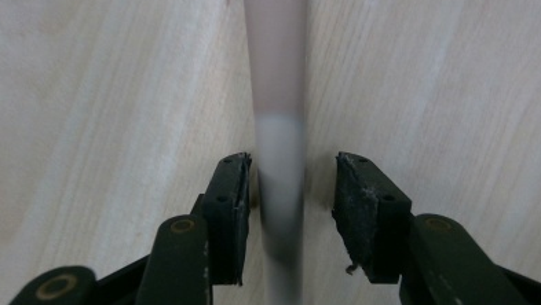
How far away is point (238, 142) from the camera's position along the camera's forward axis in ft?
0.367

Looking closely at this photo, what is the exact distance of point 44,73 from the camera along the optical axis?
0.108 m

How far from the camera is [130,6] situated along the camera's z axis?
0.106 meters

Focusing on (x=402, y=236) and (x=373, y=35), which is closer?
(x=402, y=236)

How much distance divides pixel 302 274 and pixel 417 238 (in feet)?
0.141

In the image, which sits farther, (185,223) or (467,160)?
(467,160)

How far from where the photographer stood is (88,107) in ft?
0.359

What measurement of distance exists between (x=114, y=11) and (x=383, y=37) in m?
0.097

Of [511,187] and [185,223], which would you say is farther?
[511,187]

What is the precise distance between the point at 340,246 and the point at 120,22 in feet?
0.383

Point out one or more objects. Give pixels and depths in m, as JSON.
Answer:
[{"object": "grey shaft", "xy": [281, 197], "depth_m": 0.085}]

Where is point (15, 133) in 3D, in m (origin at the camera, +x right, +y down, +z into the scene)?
(-0.095, -0.007, 0.110)

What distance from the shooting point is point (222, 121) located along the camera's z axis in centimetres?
11.1

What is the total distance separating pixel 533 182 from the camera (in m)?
0.115

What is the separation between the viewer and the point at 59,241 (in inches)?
4.52

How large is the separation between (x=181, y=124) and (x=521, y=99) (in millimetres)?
127

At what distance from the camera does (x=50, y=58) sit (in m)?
0.107

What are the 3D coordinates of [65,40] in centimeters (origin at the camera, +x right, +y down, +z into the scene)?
(-7.4, -4.0, 10.7)
